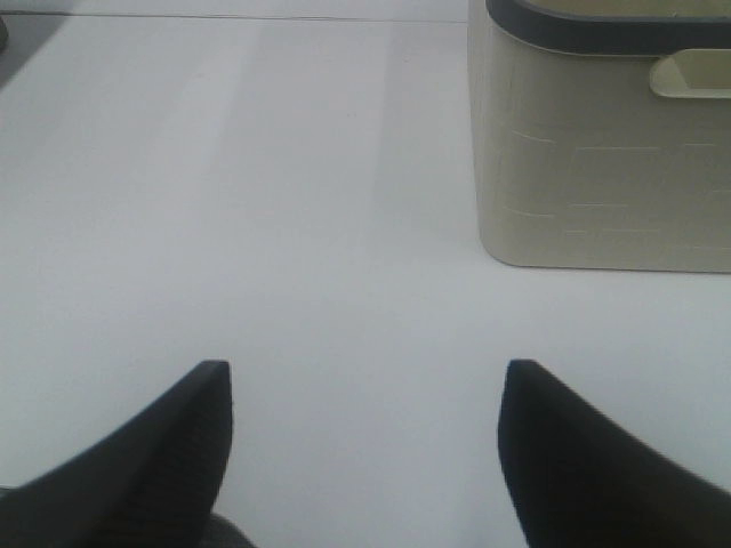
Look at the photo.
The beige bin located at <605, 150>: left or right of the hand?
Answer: Right.
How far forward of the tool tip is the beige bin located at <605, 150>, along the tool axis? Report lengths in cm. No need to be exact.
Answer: 22 cm or so.
